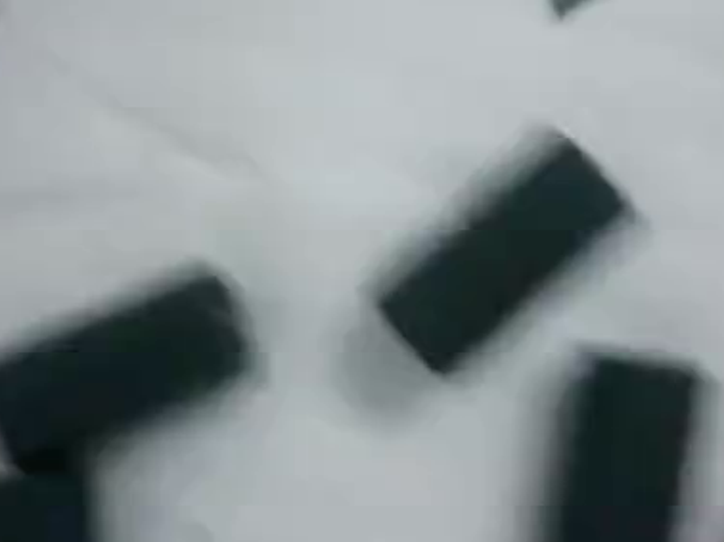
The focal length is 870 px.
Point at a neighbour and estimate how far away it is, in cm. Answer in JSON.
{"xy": [613, 474], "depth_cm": 20.4}
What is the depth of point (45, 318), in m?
0.27
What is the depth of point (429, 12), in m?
0.25
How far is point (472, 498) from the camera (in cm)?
24.9
